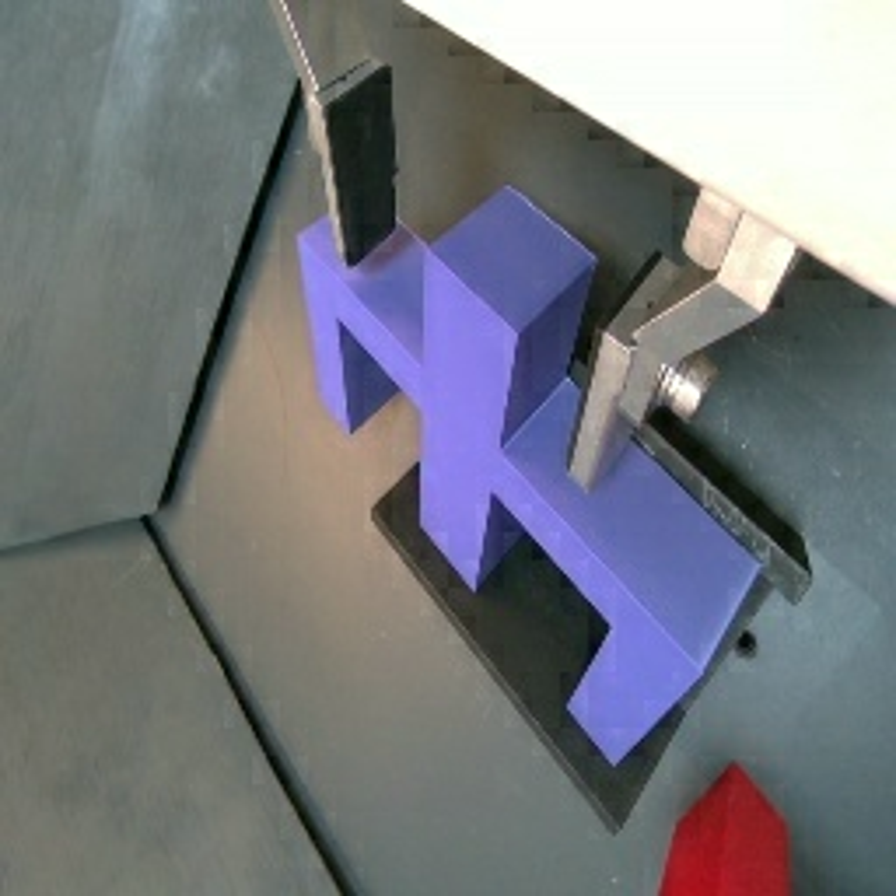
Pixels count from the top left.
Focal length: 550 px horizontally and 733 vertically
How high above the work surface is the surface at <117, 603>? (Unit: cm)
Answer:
2.9
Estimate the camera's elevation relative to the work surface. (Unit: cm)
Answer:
20.9
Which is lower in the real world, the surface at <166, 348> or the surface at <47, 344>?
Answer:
surface at <166, 348>
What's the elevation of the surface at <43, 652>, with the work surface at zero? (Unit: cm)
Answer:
5.9
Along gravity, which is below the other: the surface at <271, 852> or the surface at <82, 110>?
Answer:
surface at <271, 852>
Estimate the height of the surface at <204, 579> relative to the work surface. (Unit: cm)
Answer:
0.0
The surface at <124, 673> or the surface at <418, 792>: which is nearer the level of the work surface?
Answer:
surface at <418, 792>
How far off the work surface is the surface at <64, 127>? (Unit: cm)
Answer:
7.2
